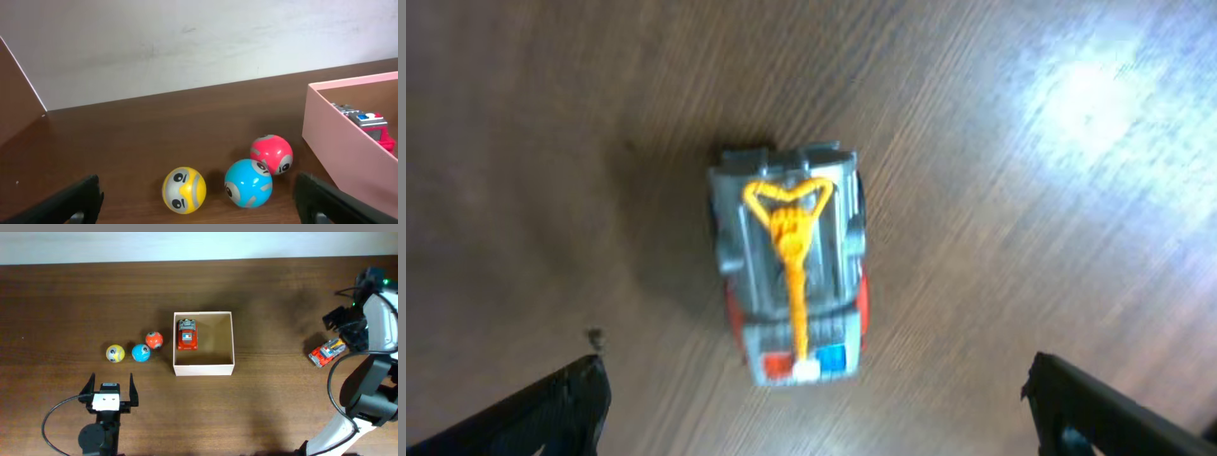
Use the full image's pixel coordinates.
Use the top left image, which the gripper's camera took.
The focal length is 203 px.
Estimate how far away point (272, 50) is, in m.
0.575
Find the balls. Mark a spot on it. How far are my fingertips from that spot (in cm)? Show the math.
Where the fingertips would meet: pixel (197, 183), depth: about 9.5 cm
Balls: pixel (196, 199), depth: about 24.8 cm
Ahead = object depth - fingertip depth = 24.8 - 9.5 = 15.3 cm
Right of the fingertips: about -0.3 cm
Down from the fingertips: about 7.3 cm
Distance = sqrt(ahead^2 + right^2 + down^2) = sqrt(15.3^2 + (-0.3)^2 + 7.3^2) = 17.0 cm
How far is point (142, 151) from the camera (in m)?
0.399
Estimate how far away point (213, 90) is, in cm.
60.1
